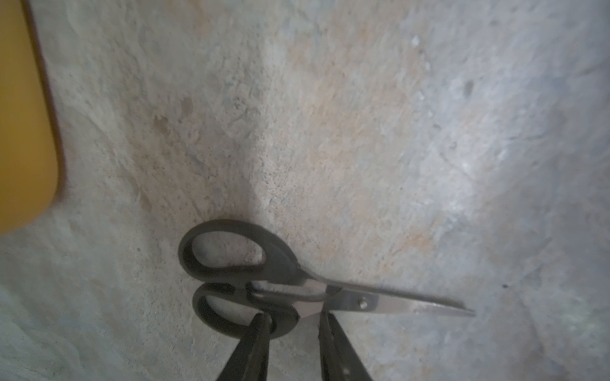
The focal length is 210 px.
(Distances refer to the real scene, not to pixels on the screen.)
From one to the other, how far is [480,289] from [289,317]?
0.07 meters

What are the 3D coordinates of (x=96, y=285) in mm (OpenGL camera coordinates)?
(-110, -44, -116)

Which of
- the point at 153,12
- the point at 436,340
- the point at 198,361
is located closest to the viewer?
the point at 153,12

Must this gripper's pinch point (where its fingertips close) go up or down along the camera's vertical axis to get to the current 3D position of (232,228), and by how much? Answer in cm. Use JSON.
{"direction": "up", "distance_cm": 3.9}

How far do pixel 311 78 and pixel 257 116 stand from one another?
2.1cm

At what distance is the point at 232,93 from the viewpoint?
0.07 metres

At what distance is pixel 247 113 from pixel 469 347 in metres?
0.12

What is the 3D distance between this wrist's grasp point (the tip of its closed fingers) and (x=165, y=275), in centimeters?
6.7

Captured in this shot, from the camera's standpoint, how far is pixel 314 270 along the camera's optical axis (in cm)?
8.7

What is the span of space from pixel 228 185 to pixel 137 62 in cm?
4.8

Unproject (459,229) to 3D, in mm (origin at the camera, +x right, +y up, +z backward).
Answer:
(55, -10, -72)

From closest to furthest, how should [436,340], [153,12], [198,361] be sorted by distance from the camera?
[153,12] < [436,340] < [198,361]

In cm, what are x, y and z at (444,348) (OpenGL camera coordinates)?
(6.1, -5.8, -8.8)

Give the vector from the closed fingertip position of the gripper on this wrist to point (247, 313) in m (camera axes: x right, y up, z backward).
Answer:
(-0.024, -0.001, -0.006)

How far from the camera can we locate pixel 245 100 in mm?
70

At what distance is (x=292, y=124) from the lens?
0.230 feet

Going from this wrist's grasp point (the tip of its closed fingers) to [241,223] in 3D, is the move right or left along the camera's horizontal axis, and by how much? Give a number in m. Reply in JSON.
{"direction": "left", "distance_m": 0.022}

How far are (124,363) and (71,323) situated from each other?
40mm

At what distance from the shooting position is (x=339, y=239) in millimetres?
80

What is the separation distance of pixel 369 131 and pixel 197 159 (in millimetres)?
62

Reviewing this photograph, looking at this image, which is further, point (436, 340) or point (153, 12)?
point (436, 340)

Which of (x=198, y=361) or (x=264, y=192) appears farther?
(x=198, y=361)

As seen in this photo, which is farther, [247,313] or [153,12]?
[247,313]

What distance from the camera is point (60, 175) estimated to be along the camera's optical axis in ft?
0.31

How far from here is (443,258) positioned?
0.249 feet

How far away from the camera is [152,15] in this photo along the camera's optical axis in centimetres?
6.7

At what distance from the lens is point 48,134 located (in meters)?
0.08
